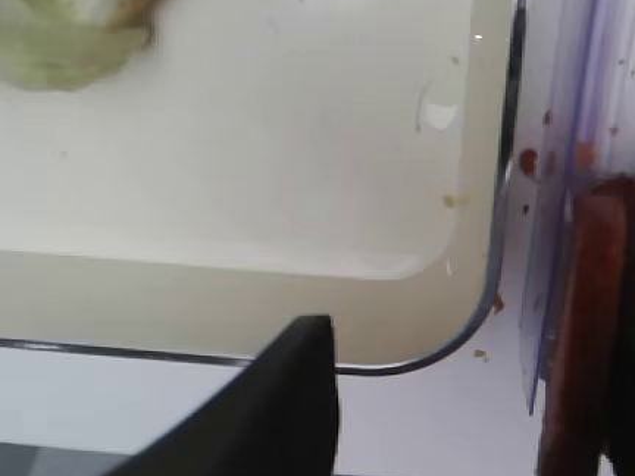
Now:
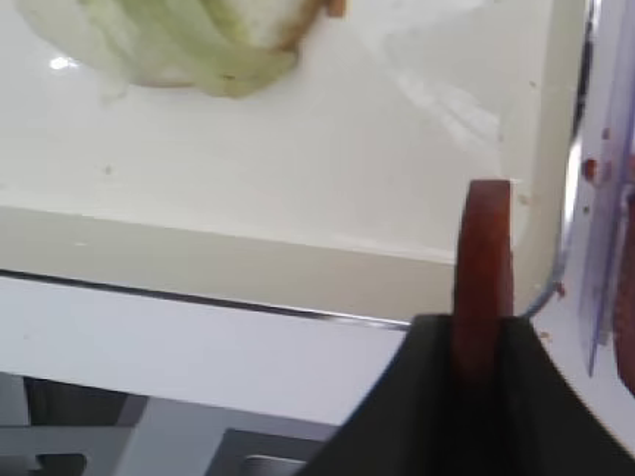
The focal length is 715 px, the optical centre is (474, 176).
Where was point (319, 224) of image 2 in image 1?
[202, 242]
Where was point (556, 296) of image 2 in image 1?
[492, 311]
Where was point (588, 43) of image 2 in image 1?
[521, 9]
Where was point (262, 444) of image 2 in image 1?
hidden
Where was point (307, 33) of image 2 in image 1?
[161, 1]
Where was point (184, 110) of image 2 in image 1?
[11, 108]
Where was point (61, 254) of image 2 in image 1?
out of view
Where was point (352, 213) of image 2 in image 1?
[242, 228]
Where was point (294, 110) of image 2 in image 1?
[156, 104]
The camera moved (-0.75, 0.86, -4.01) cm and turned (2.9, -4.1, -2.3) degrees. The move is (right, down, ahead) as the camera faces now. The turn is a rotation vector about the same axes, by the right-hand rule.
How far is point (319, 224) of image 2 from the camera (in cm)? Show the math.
Same point in image 1: (202, 242)
Lens distortion: small
With the camera's turn undone = (202, 242) rotated by (-2.9, 4.1, 2.3) degrees = (255, 267)
Shift in x = 255 - 319 = -64 px
Pixels from centre = 255 - 474 = -219 px
Depth = (focal length * move right - pixels from centre * move ahead) / shift = (715 * (-0.75) - (-219) * (-4.01)) / (-64) = (-536.25 - 878.19) / (-64) = -1414.44 / (-64) = 22.1 cm
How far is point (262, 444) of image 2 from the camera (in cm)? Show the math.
Same point in image 1: hidden, so can't triangulate
Depth by eye: about 45.9 cm
